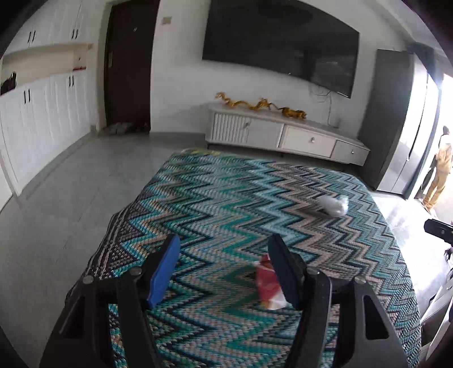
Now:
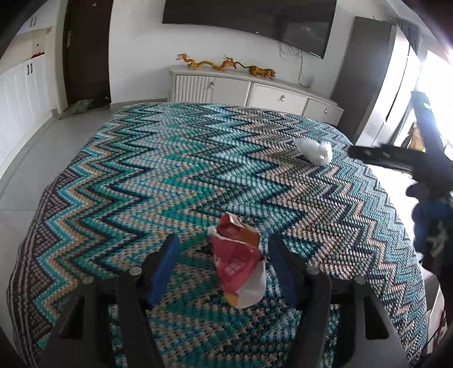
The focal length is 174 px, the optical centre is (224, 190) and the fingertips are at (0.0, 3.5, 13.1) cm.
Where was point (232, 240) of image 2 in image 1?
[271, 270]
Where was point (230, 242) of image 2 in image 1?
[270, 271]
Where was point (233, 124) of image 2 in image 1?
[271, 181]
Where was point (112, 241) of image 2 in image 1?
[186, 265]
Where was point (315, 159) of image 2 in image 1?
[333, 213]
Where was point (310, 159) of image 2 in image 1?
[329, 212]
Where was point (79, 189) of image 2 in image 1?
[152, 223]
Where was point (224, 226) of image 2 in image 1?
[265, 262]
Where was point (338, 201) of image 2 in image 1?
[347, 247]
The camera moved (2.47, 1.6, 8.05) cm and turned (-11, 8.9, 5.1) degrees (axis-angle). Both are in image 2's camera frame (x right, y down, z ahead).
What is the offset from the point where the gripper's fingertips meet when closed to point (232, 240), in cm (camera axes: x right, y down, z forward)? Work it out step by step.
In image 1: (271, 270)
Lens distortion: too large to triangulate
Estimated depth: about 11.3 cm
Right of the camera: about 0.6 cm
Down from the camera: about 3.4 cm
Offset = (right, down, depth) - fingertips = (0.6, 3.4, 11.3) - (0.0, 3.5, 13.1) = (0.6, -0.1, -1.8) cm
Would closing now pinch that exact spot? yes
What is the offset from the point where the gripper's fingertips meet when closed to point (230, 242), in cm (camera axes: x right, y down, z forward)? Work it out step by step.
In image 1: (270, 271)
Lens distortion: too large to triangulate
Estimated depth: about 11.2 cm
Right of the camera = (x - centre x) * depth / focal length = (230 - 224) * 11.2 / 174 = 0.4 cm
Down from the camera = (y - centre y) * depth / focal length = (242 - 190) * 11.2 / 174 = 3.3 cm
Offset = (right, down, depth) - fingertips = (0.4, 3.3, 11.2) - (0.0, 3.5, 13.1) = (0.4, -0.2, -1.9) cm
Would closing now pinch that exact spot? yes
